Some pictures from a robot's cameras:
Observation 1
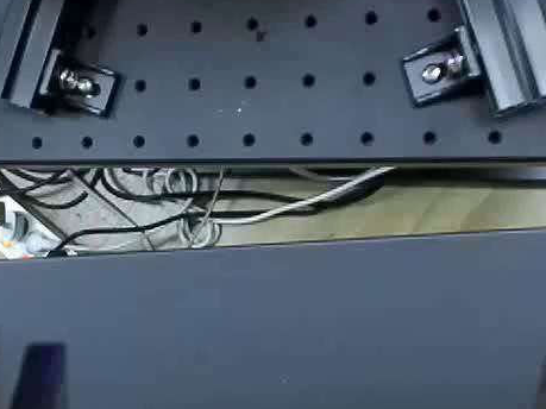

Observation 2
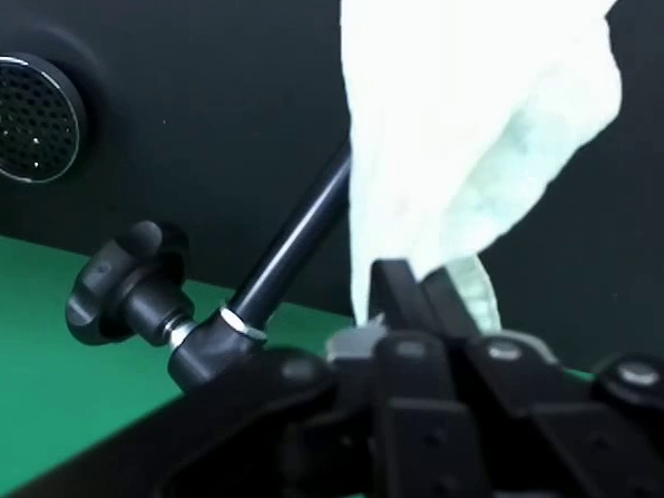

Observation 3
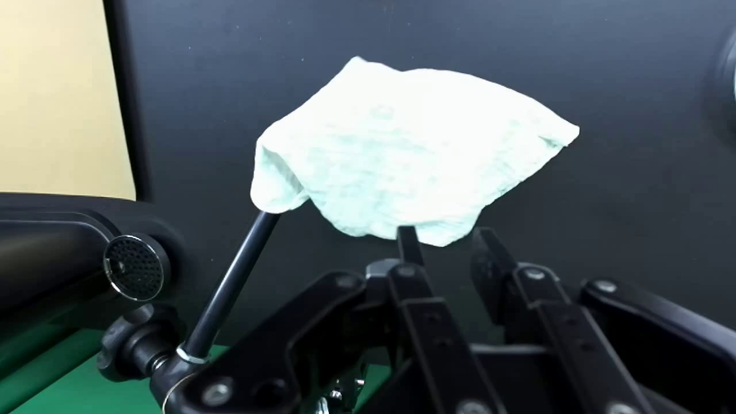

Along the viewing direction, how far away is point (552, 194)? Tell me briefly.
From where the picture was taken, point (552, 194) is about 440 millimeters away.
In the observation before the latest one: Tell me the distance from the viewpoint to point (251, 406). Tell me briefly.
The distance between the lens and point (251, 406) is 111 millimeters.
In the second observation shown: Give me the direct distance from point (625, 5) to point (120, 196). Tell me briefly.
The distance from point (625, 5) to point (120, 196) is 356 millimeters.
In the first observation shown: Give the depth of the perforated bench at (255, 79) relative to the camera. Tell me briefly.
The perforated bench at (255, 79) is at a depth of 497 millimeters.
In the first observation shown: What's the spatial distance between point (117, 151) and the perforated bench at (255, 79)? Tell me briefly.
The distance separating point (117, 151) and the perforated bench at (255, 79) is roughly 89 millimeters.
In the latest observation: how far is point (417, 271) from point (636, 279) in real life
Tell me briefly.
Between point (636, 279) and point (417, 271), the distance is 420 millimeters.
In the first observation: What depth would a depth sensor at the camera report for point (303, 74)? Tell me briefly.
Seen from the camera, point (303, 74) lies at a depth of 489 millimeters.
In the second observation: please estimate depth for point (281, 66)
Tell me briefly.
From the lens, point (281, 66) is about 519 millimeters away.
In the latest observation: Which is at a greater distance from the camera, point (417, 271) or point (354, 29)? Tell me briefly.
Of point (417, 271) and point (354, 29), the one sitting further away is point (354, 29).
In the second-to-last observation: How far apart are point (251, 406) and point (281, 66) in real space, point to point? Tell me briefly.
Measured in 3D, the distance from point (251, 406) to point (281, 66) is 431 millimeters.
